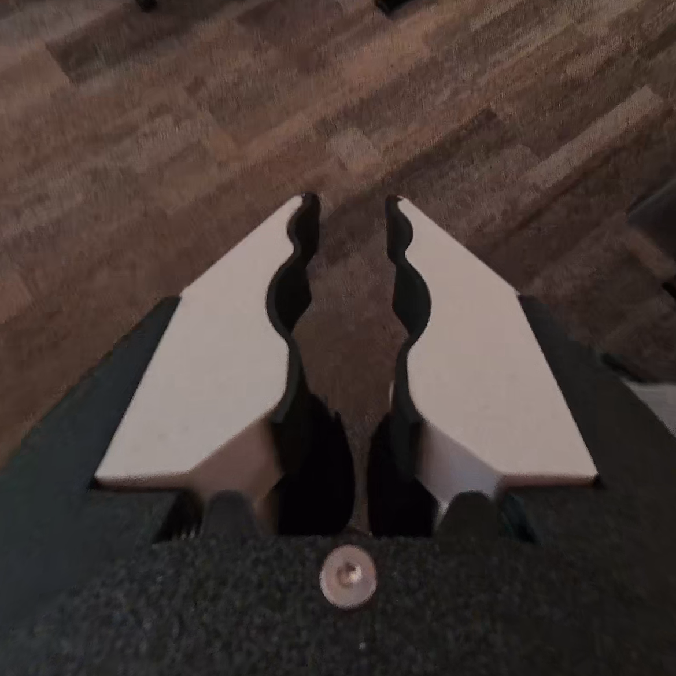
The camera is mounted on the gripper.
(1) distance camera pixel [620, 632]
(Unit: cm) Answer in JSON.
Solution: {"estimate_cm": 5.1}
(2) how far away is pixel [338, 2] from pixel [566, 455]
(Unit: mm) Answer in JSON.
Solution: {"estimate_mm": 1788}
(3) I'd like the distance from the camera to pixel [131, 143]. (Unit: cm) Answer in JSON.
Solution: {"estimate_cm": 131.8}
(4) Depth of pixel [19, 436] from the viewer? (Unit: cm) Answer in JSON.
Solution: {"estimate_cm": 120.0}
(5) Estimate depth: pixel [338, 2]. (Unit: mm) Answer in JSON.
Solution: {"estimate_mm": 1412}
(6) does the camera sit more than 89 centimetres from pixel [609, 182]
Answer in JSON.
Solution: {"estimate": true}
